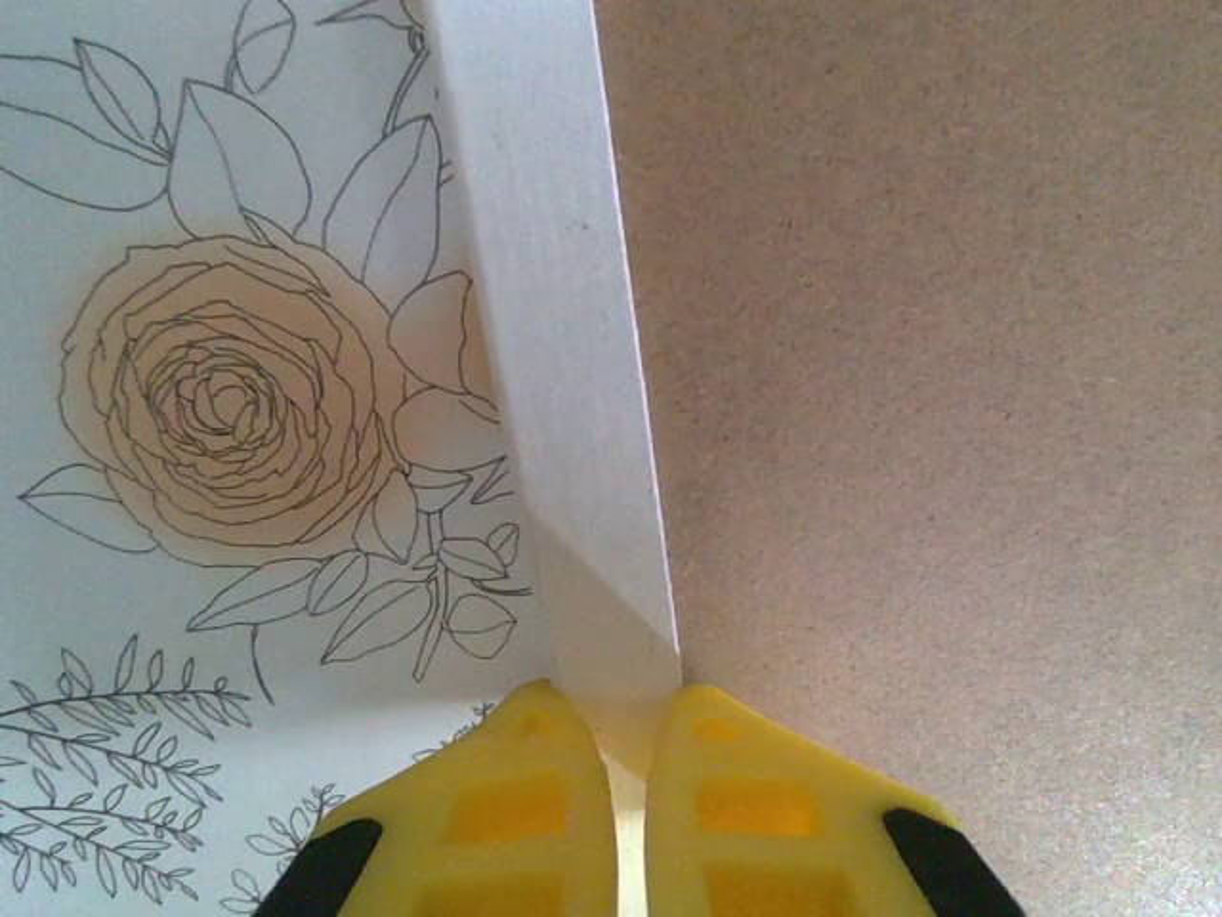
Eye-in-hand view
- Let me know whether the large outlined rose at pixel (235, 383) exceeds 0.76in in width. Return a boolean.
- True
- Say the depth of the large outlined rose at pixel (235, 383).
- Around 3in
